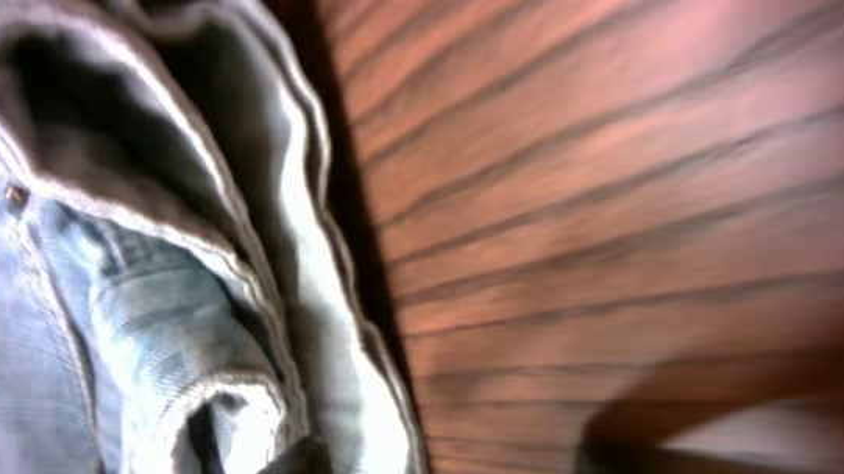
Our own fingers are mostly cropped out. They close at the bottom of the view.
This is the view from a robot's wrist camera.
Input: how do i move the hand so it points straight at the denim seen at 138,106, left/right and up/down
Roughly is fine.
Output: 6 cm left and 6 cm up
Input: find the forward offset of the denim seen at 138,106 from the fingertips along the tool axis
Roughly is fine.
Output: 3 cm
